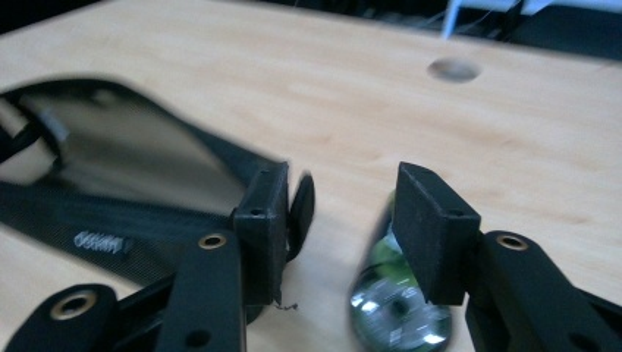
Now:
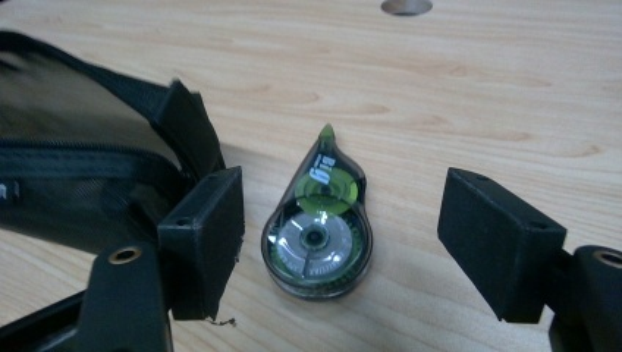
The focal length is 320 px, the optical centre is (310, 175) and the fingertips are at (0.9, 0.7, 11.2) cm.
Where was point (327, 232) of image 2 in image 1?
[411, 306]
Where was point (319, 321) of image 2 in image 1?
out of view
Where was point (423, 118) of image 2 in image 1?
[480, 190]
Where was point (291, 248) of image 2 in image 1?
[376, 316]
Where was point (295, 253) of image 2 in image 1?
[380, 321]
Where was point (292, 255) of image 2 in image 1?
[377, 324]
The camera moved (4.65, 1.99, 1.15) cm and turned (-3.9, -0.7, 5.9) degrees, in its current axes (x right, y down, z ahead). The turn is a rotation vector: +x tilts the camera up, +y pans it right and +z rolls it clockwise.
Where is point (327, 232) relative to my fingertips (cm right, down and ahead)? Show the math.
Same point in image 1: (411, 306)
Lens distortion: small
Corrected for the turn = (411, 306) rotated by (3.9, 0.7, -5.9) degrees = (424, 271)
Parallax in x = 424 - 327 = 97 px
Pixels from centre = 424 - 310 = 114 px
Depth = (focal length · move right - pixels from centre · move ahead) / parallax = (320 · 4.65 - 114 · 1.15) / 97 = (1488 - 131.1) / 97 = 1356.9 / 97 = 14.0 cm
Right of the camera = (x - centre x) · depth / focal length = (327 - 310) · 14.0 / 320 = 0.7 cm
Down from the camera = (y - centre y) · depth / focal length = (232 - 175) · 14.0 / 320 = 2.5 cm
From the fingertips = (right, down, depth) - fingertips = (0.7, 2.5, 14.0) - (0.9, 0.7, 11.2) = (-0.2, 1.8, 2.8) cm
Is that point where the fingertips would close? no
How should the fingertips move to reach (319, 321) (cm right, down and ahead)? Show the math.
Same point in image 1: out of view, so can't triangulate
Depth ≈ 13.1 cm
Right of the camera = (x - centre x) · depth / focal length = (319 - 310) · 13.1 / 320 = 0.4 cm
Down from the camera = (y - centre y) · depth / focal length = (321 - 175) · 13.1 / 320 = 6.0 cm
From the fingertips = (right, down, depth) - fingertips = (0.4, 6.0, 13.1) - (0.9, 0.7, 11.2) = (-0.5, 5.3, 1.9) cm
Is that point where the fingertips would close? no
